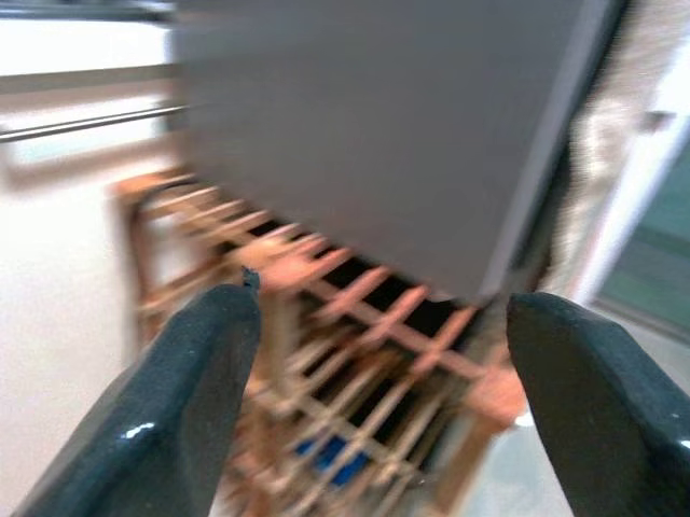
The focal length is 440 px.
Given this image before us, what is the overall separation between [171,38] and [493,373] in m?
0.485

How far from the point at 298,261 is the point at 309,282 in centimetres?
2.5

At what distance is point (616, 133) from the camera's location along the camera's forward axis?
296 mm

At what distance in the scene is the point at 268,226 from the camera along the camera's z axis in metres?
0.535

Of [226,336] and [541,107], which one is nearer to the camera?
[226,336]

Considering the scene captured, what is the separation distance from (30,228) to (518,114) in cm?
49.3

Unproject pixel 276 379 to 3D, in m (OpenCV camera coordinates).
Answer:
(-0.083, 0.141, 0.510)

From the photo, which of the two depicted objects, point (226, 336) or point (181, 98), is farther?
point (181, 98)

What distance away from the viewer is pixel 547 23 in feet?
0.901

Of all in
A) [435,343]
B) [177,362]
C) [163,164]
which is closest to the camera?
[177,362]

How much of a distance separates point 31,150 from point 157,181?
0.143 metres

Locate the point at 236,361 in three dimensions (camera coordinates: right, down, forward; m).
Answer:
(-0.020, 0.019, 0.081)

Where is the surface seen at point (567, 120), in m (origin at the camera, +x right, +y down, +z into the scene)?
(0.146, -0.092, 0.291)

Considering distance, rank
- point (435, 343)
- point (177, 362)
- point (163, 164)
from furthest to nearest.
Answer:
point (163, 164) > point (435, 343) > point (177, 362)

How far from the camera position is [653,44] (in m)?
0.273

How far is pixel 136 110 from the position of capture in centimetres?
51.2

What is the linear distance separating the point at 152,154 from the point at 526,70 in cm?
45.3

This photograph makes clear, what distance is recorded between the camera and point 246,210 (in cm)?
55.1

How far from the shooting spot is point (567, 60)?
0.908 ft

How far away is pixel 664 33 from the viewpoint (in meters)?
0.273

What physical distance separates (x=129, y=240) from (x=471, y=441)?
47.0 cm

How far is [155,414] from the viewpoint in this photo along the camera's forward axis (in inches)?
2.25

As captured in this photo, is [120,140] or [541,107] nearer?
[541,107]
